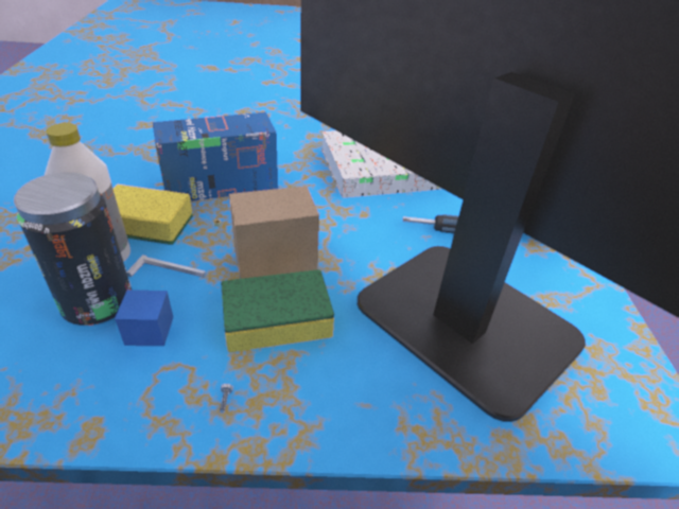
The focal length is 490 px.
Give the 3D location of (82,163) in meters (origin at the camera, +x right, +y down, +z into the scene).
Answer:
(-0.273, -0.096, 0.522)

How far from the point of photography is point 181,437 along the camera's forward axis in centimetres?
43.9

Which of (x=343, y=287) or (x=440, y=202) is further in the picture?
(x=440, y=202)

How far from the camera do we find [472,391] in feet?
1.577

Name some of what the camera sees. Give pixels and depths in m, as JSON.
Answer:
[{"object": "block", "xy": [144, 318], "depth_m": 0.488}, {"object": "sponge", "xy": [153, 213], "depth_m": 0.628}, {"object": "jar", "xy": [73, 245], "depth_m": 0.458}, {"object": "box", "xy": [218, 155], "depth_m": 0.685}]

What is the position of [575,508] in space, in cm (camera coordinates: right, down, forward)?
(49.9, 53.7, 103.8)

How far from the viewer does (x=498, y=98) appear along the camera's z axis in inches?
15.23

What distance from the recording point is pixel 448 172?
1.605 feet

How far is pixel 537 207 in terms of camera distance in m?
0.431

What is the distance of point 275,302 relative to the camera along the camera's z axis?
52.0 cm

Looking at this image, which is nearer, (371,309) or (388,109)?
(388,109)

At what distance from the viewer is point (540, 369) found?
506mm

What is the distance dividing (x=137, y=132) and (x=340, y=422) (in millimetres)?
663

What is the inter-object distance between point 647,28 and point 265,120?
0.505m

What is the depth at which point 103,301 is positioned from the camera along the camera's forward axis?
1.680 feet

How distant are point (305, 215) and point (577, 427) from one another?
34.8cm

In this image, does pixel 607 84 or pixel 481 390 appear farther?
pixel 481 390

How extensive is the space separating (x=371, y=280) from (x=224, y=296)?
18.5 cm
